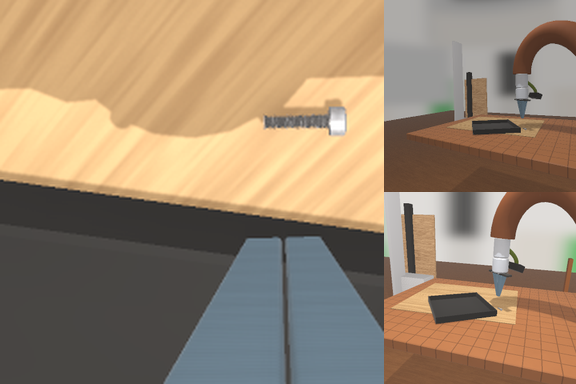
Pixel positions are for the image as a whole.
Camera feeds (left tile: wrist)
Looking through the camera, the bolt seen at (313, 121) is about 0.132 m away.
The camera is separated from the spot at pixel (226, 101) by 0.138 m.
The bolt seen at (313, 121) lies at a distance from the spot at pixel (356, 217) of about 0.035 m.
Seen from the camera, the spot at pixel (356, 217) lies at a depth of 0.150 m.
Relative to the camera, the spot at pixel (199, 11) sits at a depth of 0.127 m.
